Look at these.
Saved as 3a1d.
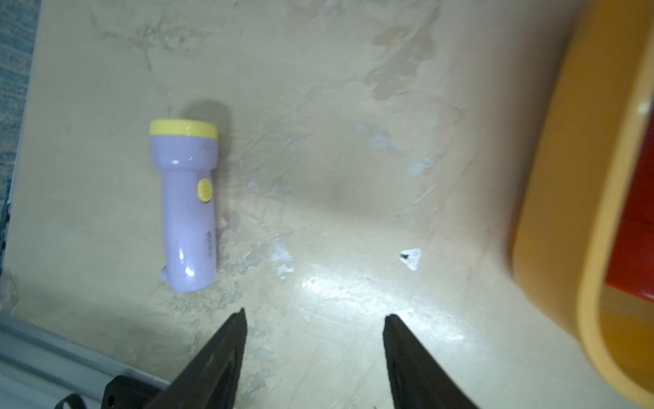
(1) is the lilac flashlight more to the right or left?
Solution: left
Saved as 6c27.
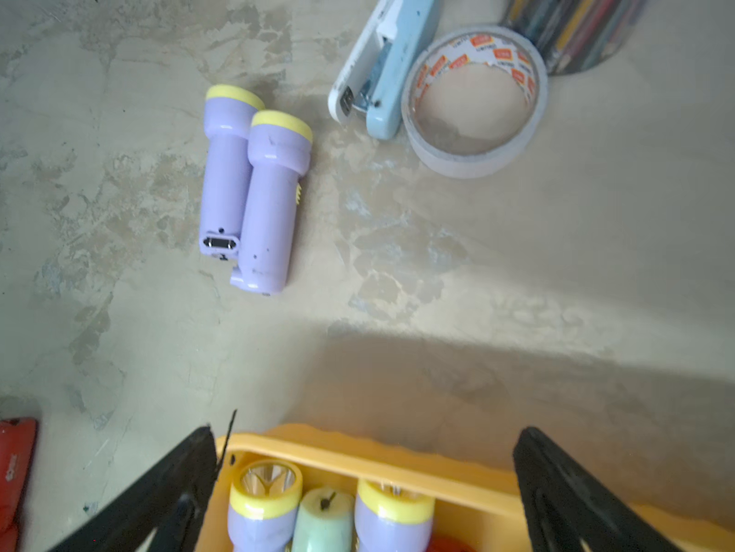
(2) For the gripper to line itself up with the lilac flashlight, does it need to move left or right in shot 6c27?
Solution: left
